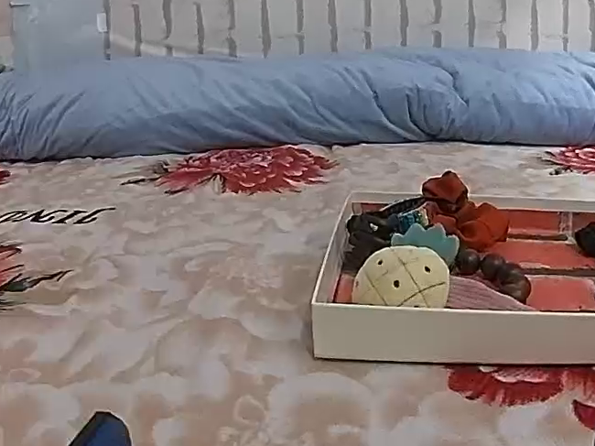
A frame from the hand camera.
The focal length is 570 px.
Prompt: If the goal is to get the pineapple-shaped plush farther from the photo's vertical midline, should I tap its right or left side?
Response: left

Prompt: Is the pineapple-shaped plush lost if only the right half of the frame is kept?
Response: no

